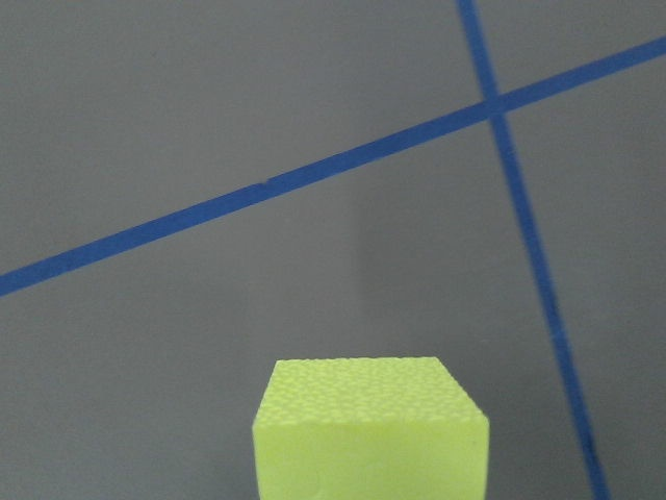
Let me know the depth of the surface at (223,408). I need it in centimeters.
27.8 centimeters
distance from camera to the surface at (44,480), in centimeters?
26.9 centimeters
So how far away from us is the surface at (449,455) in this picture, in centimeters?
10.9 centimeters
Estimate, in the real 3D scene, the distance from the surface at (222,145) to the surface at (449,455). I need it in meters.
0.208 meters
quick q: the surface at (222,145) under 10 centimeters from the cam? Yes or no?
No
